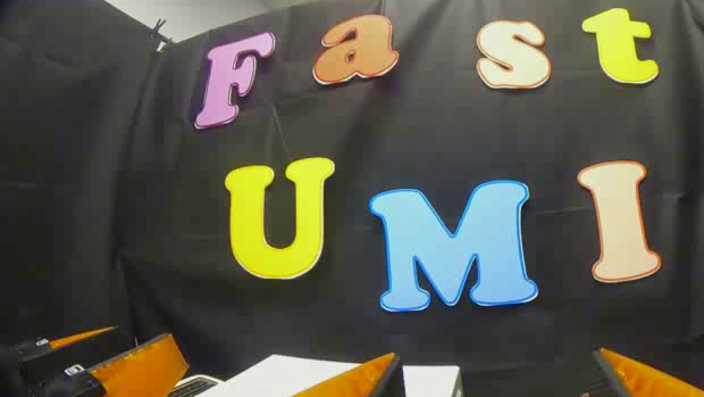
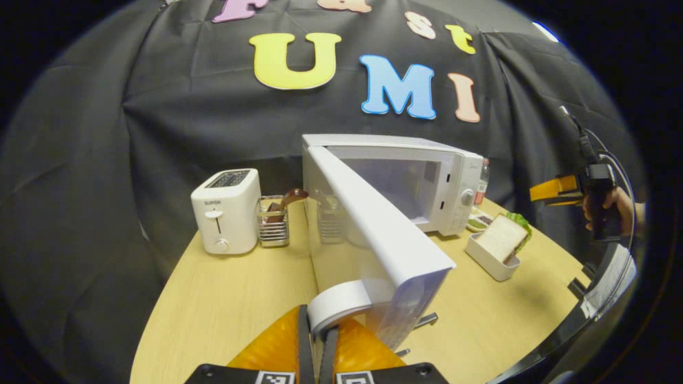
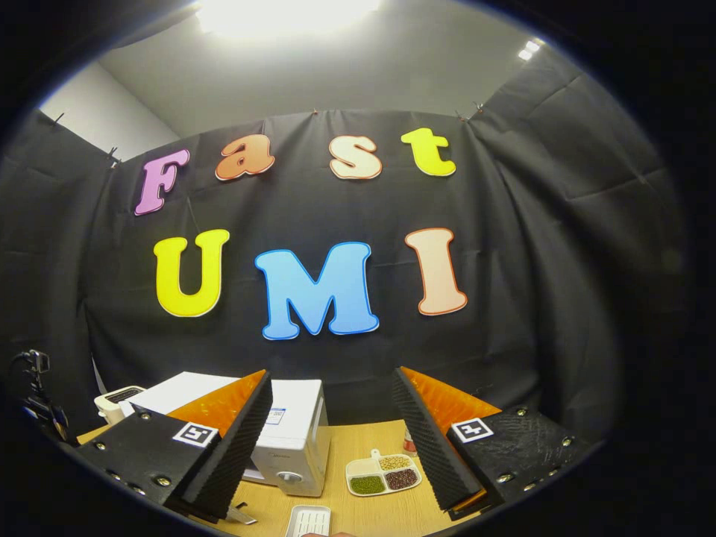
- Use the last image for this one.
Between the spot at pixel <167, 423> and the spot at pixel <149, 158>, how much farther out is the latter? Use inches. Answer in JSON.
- {"answer_in": 23.6}
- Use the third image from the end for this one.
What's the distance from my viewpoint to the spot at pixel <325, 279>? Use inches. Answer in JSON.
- {"answer_in": 32.1}
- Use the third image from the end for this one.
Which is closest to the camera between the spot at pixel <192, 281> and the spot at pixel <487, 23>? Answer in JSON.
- {"answer": "spot at pixel <487, 23>"}
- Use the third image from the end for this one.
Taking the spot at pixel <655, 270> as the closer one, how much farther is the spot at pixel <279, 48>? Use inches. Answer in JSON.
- {"answer_in": 16.0}
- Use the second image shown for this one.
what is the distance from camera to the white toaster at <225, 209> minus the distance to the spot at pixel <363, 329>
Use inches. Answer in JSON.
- {"answer_in": 12.3}
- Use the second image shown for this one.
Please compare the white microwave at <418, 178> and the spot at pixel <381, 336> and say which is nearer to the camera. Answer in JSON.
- {"answer": "spot at pixel <381, 336>"}
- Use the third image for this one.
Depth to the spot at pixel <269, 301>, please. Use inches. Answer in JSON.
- {"answer_in": 25.4}
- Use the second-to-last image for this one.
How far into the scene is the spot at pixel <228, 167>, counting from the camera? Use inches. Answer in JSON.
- {"answer_in": 27.8}
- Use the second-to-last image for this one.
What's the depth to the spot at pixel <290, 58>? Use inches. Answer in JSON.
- {"answer_in": 26.8}
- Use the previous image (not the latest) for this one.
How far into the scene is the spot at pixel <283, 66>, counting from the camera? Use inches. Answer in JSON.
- {"answer_in": 26.6}
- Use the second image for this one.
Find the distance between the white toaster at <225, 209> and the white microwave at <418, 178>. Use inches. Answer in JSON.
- {"answer_in": 20.7}
